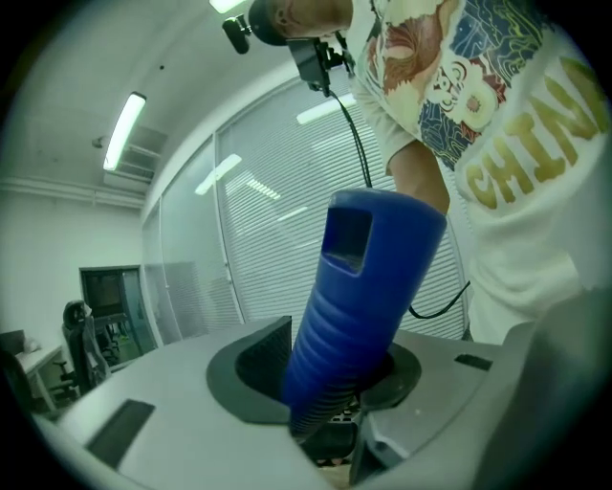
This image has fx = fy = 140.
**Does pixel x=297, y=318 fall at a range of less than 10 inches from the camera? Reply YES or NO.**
NO

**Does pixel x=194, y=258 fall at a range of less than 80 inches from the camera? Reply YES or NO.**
YES

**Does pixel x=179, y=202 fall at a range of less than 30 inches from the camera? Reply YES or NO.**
NO

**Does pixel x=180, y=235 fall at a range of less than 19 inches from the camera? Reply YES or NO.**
NO

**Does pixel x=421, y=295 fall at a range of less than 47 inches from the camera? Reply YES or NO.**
YES

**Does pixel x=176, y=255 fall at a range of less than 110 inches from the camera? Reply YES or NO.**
YES

